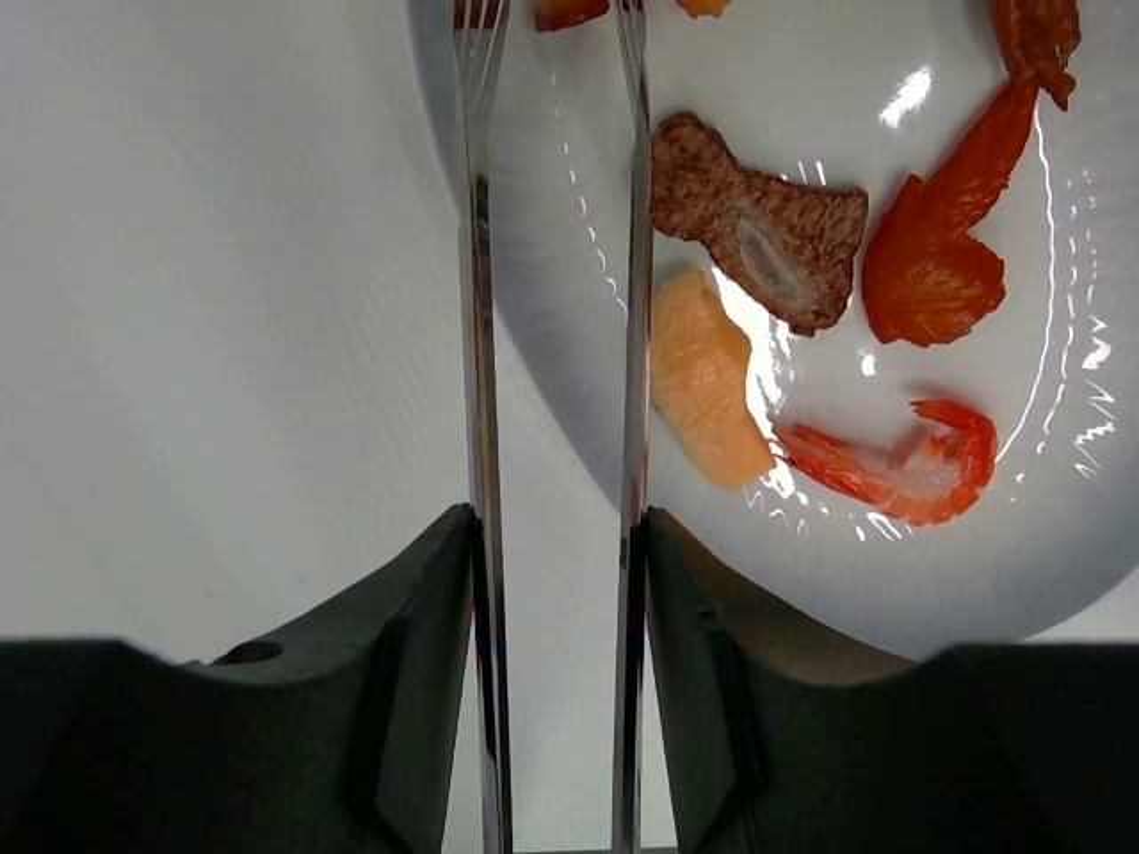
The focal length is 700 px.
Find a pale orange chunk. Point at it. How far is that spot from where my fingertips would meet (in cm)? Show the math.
Where the fingertips would meet: at (563, 523), depth: about 14.9 cm
Pale orange chunk: at (702, 351), depth: about 22.6 cm
Ahead = object depth - fingertip depth = 22.6 - 14.9 = 7.7 cm
Right of the fingertips: about 4.4 cm
Down from the fingertips: about -4.6 cm
Distance = sqrt(ahead^2 + right^2 + down^2) = sqrt(7.7^2 + 4.4^2 + (-4.6)^2) = 10.0 cm
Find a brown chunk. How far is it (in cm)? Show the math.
Location: (785, 239)
Edge pixels: (653, 182), (853, 272)
Size in the image = sqrt((853 - 653)^2 + (272 - 182)^2) = 219 px
Real size: about 6.7 cm
Distance = focal length * real size / size in the image = 700 * 6.7 / 219 = 21.4 cm
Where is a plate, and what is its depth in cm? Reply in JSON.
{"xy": [832, 93], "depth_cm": 19.6}
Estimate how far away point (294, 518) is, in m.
0.302
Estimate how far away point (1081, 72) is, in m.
0.181
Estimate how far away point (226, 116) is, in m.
0.232
